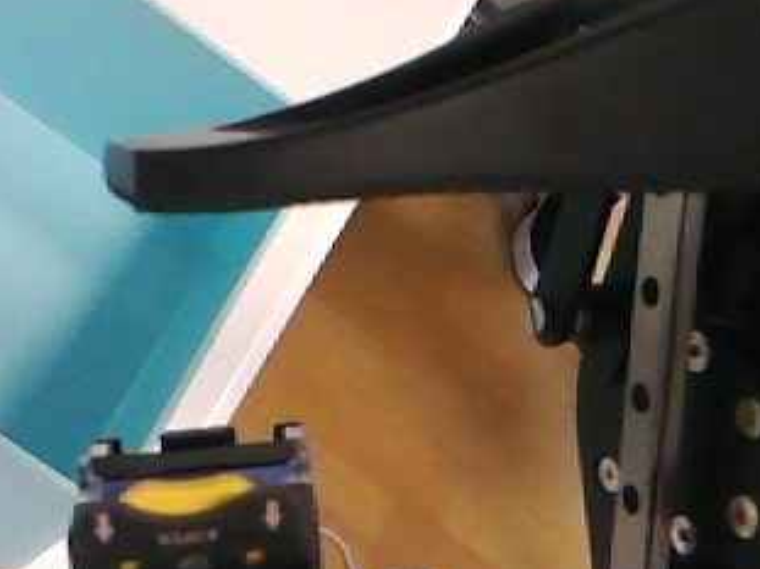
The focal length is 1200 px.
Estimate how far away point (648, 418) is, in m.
0.179
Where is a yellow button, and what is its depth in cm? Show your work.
Location: (186, 494)
Edges: (126, 502), (252, 489)
Span in pixels = sqrt((252 - 126)**2 + (502 - 489)**2) = 127 px
True span ~ 1.5 cm
Distance = focal length * true span / span in pixels = 1200 * 1.5 / 127 = 14.2 cm
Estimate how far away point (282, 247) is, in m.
0.647
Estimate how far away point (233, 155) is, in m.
0.141
